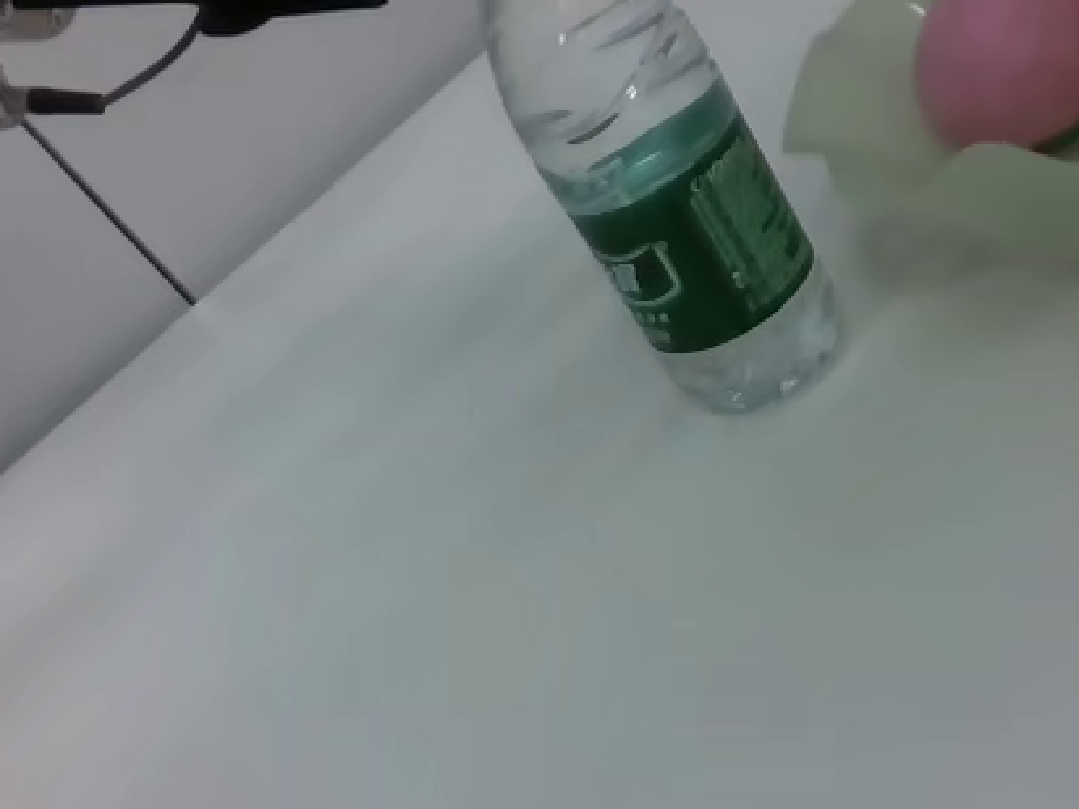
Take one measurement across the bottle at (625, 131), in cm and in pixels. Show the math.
True size ~ 5.6 cm
Opposite edges: (546, 177), (721, 77)
Apparent size = sqrt((721 - 546)**2 + (177 - 77)**2) = 202 px
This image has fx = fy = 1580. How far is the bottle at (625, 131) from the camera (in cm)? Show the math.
Depth = focal length * true size / apparent size = 1580 * 5.6 / 202 = 43.8 cm
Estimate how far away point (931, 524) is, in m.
0.415
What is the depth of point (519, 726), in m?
0.447
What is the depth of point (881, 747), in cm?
36.8
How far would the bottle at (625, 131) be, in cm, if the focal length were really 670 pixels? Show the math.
Depth = focal length * true size / apparent size = 670 * 5.6 / 202 = 18.6 cm
